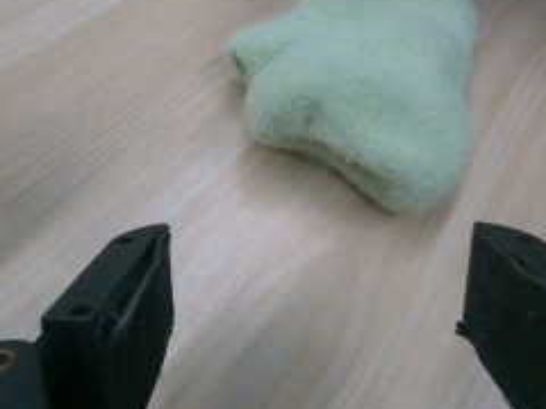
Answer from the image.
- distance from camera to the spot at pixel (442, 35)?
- 17.7 centimeters
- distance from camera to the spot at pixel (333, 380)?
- 12.6 centimeters
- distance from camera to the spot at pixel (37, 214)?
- 14.0 centimeters
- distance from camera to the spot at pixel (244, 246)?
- 14.3 centimeters
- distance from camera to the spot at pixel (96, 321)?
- 6.3 centimeters
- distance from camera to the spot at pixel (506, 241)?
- 8.6 centimeters
